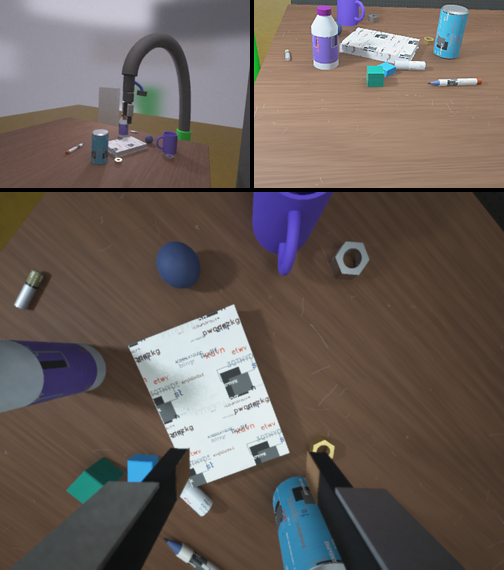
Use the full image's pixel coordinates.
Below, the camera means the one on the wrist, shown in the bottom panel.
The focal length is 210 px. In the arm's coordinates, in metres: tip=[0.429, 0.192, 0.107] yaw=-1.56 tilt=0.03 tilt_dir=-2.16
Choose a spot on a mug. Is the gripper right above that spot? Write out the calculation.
Mug: at (277, 216)
Going straight down, the gripper lands at: (247, 409)
Gap right in the picture ≈ 0.020 m
Gap up in the picture ≈ 0.176 m
Picture right, in the arm's axes = (cos(yaw), sin(yaw)) = (cos(-1.56), sin(-1.56)) = (0.011, -1.000)
Picture up, in the arm's axes = (-sin(yaw), cos(yaw)) = (1.000, 0.011)
Move = gap right × picture right + gap up × picture up = 0.020 × (0.011, -1.000) + 0.176 × (1.000, 0.011) = (0.176, -0.018) m
New position = tip + move = (0.429, 0.192) + (0.176, -0.018) = (0.605, 0.174) m
Length of the move = √(0.176² + (-0.018)²) = 0.177 m
Lined up (within 0.02 m)? 0.177 ≥ 0.02, so no
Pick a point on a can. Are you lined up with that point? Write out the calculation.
Can: at (302, 529)
Going straight down, the gripper lands at: (247, 409)
Gap right in the picture ≈ 0.053 m
Gap up in the picture ≈ -0.097 m
Picture right, in the arm's axes = (cos(yaw), sin(yaw)) = (cos(-1.56), sin(-1.56)) = (0.011, -1.000)
Picture up, in the arm's axes = (-sin(yaw), cos(yaw)) = (1.000, 0.011)
Move = gap right × picture right + gap up × picture up = 0.053 × (0.011, -1.000) + (-0.097) × (1.000, 0.011) = (-0.096, -0.054) m
New position = tip + move = (0.429, 0.192) + (-0.096, -0.054) = (0.333, 0.138) m
Length of the move = √((-0.096)² + (-0.054)²) = 0.110 m
Lined up (within 0.02 m)? 0.110 ≥ 0.02, so no
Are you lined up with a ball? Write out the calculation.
Ball: at (178, 264)
Going straight down, the gripper lands at: (247, 409)
Gap right in the picture ≈ -0.069 m
Gap up in the picture ≈ 0.143 m
Picture right, in the arm's axes = (cos(yaw), sin(yaw)) = (cos(-1.56), sin(-1.56)) = (0.011, -1.000)
Picture up, in the arm's axes = (-sin(yaw), cos(yaw)) = (1.000, 0.011)
Move = gap right × picture right + gap up × picture up = -0.069 × (0.011, -1.000) + 0.143 × (1.000, 0.011) = (0.142, 0.071) m
New position = tip + move = (0.429, 0.192) + (0.142, 0.071) = (0.571, 0.263) m
Length of the move = √(0.142² + 0.071²) = 0.159 m
Lined up (within 0.02 m)? 0.159 ≥ 0.02, so no
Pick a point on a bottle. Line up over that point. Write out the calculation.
Bottle: at (46, 371)
Going straight down, the gripper lands at: (247, 409)
Gap right in the picture ≈ -0.170 m
Gap up in the picture ≈ 0.042 m
Picture right, in the arm's axes = (cos(yaw), sin(yaw)) = (cos(-1.56), sin(-1.56)) = (0.011, -1.000)
Picture up, in the arm's axes = (-sin(yaw), cos(yaw)) = (1.000, 0.011)
Move = gap right × picture right + gap up × picture up = -0.170 × (0.011, -1.000) + 0.042 × (1.000, 0.011) = (0.040, 0.170) m
New position = tip + move = (0.429, 0.192) + (0.040, 0.170) = (0.469, 0.362) m
Length of the move = √(0.040² + 0.170²) = 0.175 m
Lined up before the move (within 0.02 m)? 0.175 ≥ 0.02, so no
